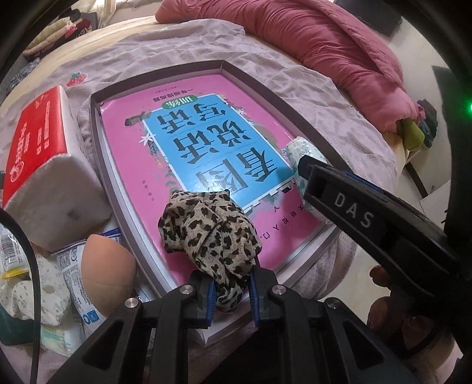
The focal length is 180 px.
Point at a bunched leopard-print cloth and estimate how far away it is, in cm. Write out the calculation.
Location: (206, 227)
Opposite edges: (191, 261), (244, 213)
Apparent size = sqrt((244 - 191)^2 + (261 - 213)^2) = 72 px
True size ≈ 4.1 cm
Distance from the camera = focal length * true size / apparent size = 180 * 4.1 / 72 = 10.2 cm
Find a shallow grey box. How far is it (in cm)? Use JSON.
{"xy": [95, 139], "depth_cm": 13.7}
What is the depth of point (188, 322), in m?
0.06
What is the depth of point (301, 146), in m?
0.15
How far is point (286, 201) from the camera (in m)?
0.18
